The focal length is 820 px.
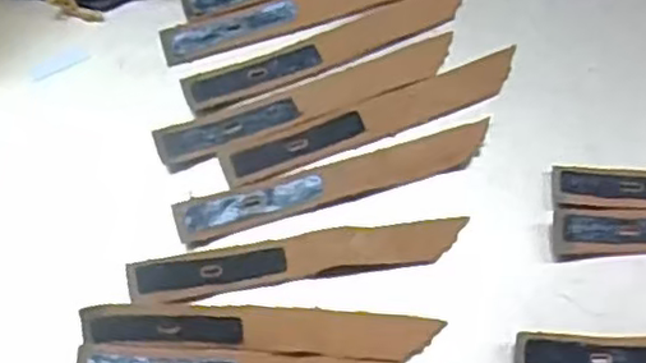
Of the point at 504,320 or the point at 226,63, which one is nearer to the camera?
the point at 504,320

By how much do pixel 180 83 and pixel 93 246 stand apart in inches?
2.92

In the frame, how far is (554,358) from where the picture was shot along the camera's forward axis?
0.284m

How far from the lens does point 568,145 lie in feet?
1.057

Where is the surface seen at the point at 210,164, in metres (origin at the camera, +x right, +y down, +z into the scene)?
(-0.044, -0.007, 0.320)

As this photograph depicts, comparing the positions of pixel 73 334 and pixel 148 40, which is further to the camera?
pixel 148 40

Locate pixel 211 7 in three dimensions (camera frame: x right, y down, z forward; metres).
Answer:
(-0.047, -0.073, 0.349)

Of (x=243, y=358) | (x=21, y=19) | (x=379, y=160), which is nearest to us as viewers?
(x=243, y=358)

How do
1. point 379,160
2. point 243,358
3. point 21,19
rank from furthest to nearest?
point 21,19, point 379,160, point 243,358

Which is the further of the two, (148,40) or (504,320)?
(148,40)

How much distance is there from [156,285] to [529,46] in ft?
0.583

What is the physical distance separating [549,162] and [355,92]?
8.1 centimetres

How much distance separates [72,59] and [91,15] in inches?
0.84

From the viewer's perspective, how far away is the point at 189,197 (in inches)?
12.38

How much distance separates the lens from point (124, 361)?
0.953ft

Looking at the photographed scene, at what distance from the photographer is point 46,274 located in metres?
0.304

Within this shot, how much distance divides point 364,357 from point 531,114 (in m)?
0.119

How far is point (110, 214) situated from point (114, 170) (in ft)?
0.059

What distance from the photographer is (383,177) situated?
0.315m

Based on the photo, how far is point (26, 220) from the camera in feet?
1.029

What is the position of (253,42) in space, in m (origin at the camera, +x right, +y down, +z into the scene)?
(-0.029, -0.057, 0.342)

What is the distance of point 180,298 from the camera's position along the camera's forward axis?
0.968 ft

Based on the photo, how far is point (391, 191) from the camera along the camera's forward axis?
1.028 ft
